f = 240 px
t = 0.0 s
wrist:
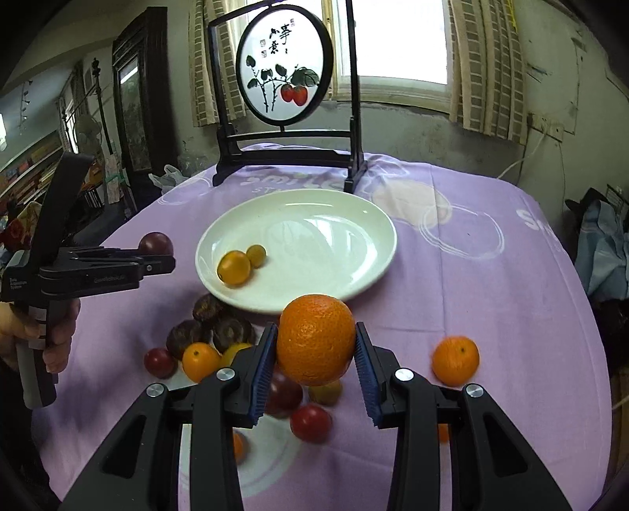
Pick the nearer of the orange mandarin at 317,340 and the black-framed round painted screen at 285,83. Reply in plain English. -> That's the orange mandarin.
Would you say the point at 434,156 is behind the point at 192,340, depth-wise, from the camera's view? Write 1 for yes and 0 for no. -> 1
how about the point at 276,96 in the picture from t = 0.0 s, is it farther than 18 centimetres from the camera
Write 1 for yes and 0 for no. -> 1
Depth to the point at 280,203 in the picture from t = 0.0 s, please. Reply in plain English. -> I'd estimate 38.9 centimetres.
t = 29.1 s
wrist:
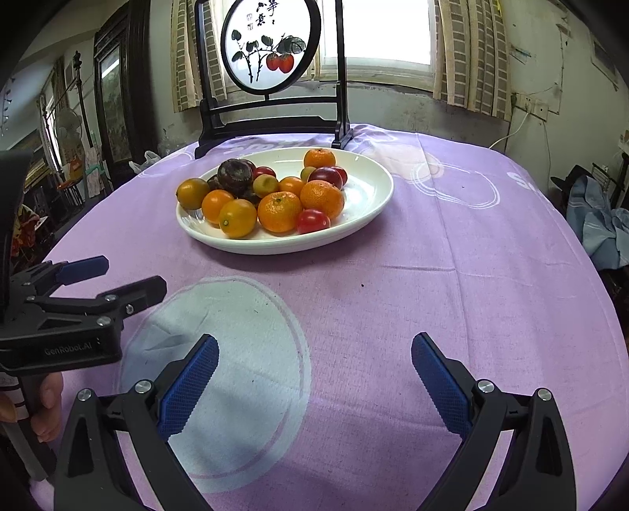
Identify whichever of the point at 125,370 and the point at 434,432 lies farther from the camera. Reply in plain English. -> That's the point at 125,370.
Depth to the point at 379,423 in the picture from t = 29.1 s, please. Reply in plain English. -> Its depth is about 11.3 centimetres.
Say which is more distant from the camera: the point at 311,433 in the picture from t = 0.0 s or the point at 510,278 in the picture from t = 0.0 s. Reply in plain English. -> Probably the point at 510,278 in the picture from t = 0.0 s.
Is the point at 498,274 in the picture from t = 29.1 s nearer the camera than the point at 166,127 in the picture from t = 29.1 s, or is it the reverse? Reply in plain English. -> It looks like the point at 498,274 in the picture from t = 29.1 s is nearer.
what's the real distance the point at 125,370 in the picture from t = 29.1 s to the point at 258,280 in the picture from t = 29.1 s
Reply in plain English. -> It's about 13.8 centimetres.
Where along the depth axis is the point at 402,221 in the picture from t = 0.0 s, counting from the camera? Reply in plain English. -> It's roughly 35.3 centimetres from the lens.
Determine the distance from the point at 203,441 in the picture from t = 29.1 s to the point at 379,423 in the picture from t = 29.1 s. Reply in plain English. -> Looks like 10.4 centimetres.
